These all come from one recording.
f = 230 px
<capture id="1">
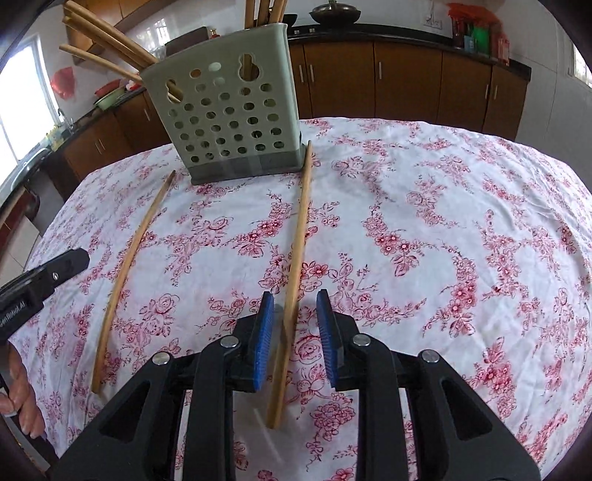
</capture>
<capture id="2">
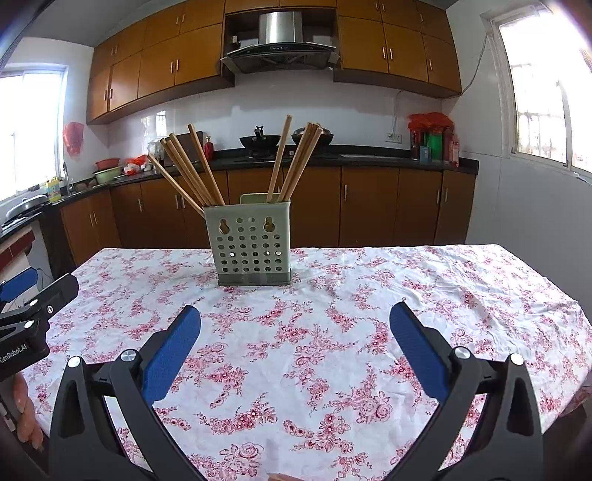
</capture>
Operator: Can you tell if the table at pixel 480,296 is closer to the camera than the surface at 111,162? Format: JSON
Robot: {"estimate": true}
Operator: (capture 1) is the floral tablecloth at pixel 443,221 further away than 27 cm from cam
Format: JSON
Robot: {"estimate": false}
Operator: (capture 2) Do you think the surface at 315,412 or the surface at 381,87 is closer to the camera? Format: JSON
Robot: {"estimate": "surface at 315,412"}
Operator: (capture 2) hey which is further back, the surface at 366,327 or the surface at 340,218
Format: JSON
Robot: {"estimate": "surface at 340,218"}
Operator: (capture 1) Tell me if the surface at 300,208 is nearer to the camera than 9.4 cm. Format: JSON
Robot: {"estimate": false}
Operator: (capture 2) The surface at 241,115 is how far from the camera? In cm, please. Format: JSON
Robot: {"estimate_cm": 178.4}
